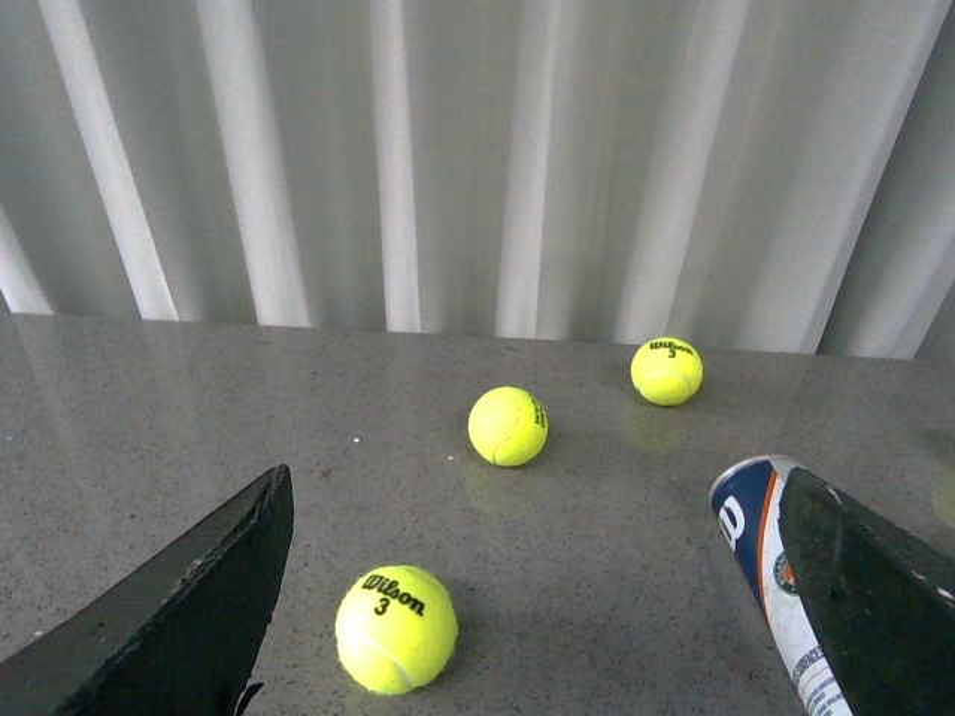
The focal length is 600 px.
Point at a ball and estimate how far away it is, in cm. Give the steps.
Position in the image: (396, 622)
Edge pixels: (336, 630), (457, 630)
Span in the image = 457 - 336 = 121 px
Actual span: about 6.6 cm
Distance from the camera = focal length * actual span / span in the image = 600 * 6.6 / 121 = 32.7 cm
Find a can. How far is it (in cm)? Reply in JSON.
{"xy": [748, 491], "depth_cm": 37.0}
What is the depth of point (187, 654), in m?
0.070
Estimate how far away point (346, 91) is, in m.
0.588
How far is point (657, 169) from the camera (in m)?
0.614
